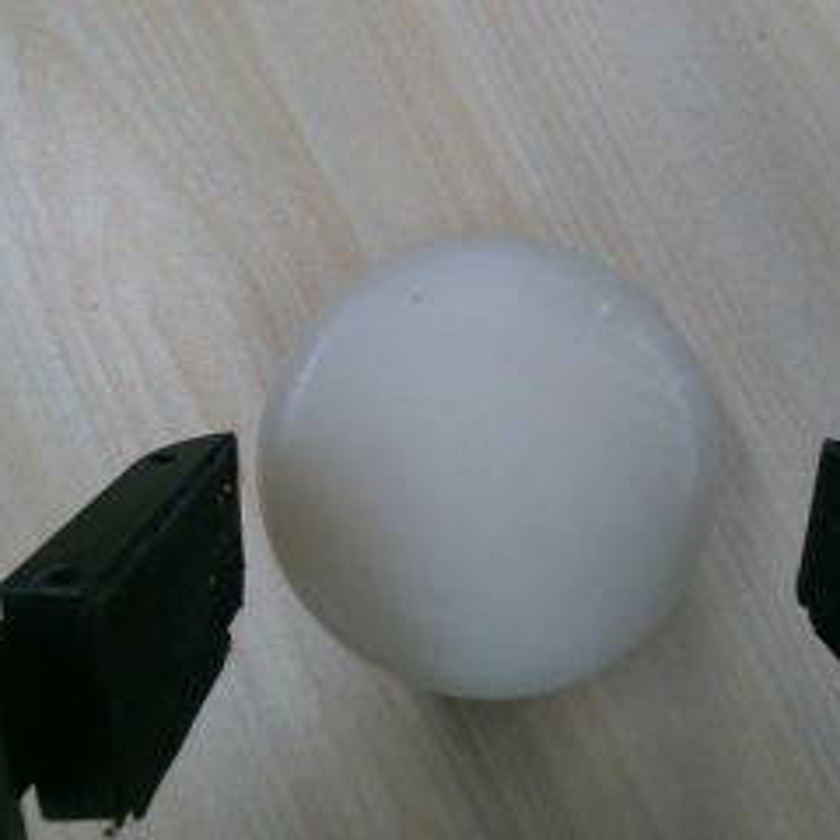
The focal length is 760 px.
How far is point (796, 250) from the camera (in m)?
0.14
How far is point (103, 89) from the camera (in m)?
0.14
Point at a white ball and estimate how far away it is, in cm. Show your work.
Pixel: (491, 446)
Endpoints: (329, 629), (653, 305)
Apparent size = sqrt((653 - 329)**2 + (629 - 305)**2) = 458 px
True size ~ 6.3 cm
Depth = focal length * true size / apparent size = 760 * 6.3 / 458 = 10.5 cm
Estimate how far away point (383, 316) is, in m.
0.10
